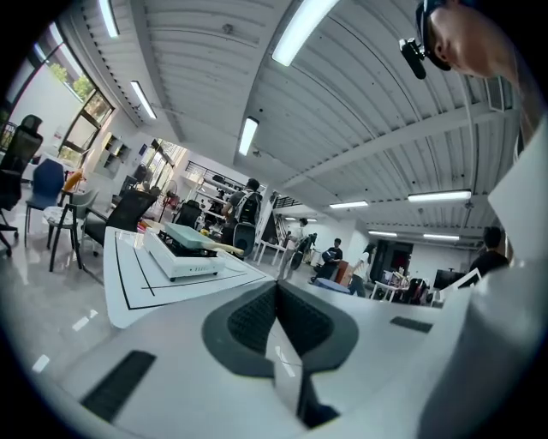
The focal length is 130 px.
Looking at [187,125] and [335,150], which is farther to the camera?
[187,125]

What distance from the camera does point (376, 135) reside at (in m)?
1.440

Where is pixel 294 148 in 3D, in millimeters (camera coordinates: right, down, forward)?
(421, -1502, 2537)

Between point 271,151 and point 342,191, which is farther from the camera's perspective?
point 342,191

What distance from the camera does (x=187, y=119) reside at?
2.302 meters

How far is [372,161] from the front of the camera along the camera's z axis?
1.959 metres

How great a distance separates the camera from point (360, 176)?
8.217ft

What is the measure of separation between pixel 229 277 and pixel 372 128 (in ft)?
7.888

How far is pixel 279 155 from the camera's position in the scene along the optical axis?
2.968m

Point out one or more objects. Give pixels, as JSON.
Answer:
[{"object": "frying pan", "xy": [190, 236]}]

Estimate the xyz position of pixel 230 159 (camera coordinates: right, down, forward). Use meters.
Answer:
(-1.365, -1.868, 3.746)

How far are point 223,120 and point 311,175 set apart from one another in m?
2.351

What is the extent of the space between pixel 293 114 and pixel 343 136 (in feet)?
2.943

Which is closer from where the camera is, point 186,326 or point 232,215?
point 186,326

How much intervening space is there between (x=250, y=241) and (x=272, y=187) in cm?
300.6

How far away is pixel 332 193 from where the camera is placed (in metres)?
3.772

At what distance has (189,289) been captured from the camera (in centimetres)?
34.6

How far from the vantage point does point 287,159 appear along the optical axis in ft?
9.988
